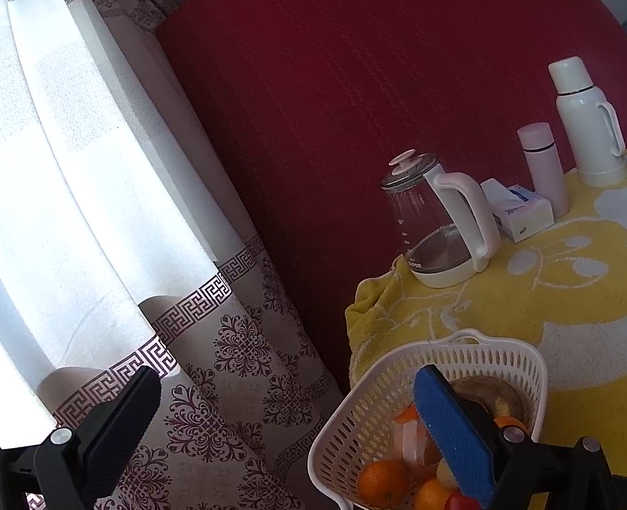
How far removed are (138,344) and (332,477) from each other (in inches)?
10.94

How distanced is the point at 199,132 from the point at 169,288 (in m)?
0.628

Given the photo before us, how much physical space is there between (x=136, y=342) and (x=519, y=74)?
3.825 ft

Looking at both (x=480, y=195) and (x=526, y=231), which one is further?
(x=526, y=231)

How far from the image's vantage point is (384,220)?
0.896 meters

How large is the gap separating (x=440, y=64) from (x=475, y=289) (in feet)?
2.436

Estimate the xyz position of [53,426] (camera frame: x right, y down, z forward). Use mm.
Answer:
(-242, 157, 189)

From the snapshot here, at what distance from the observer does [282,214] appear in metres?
0.976

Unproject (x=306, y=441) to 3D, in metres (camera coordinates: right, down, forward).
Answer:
(-0.008, 0.411, 0.619)

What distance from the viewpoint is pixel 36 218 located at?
11.81 inches

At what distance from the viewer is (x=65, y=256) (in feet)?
1.052

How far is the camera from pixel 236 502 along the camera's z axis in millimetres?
373

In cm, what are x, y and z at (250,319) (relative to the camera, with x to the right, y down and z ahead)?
(-12.4, 12.8, 61.3)

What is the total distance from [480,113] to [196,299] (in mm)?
897

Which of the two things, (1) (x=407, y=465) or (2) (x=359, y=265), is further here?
(2) (x=359, y=265)

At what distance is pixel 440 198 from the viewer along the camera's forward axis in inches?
16.51

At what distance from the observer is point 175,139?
2.515ft

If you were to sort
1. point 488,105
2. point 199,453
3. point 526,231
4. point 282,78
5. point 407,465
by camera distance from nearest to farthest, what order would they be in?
point 407,465
point 199,453
point 526,231
point 488,105
point 282,78

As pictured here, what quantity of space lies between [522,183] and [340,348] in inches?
30.67

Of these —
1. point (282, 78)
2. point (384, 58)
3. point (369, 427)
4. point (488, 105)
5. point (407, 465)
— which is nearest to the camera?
point (407, 465)

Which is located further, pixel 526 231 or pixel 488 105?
pixel 488 105

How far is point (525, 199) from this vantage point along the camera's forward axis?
451mm

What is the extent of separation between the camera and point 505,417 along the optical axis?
0.164 m
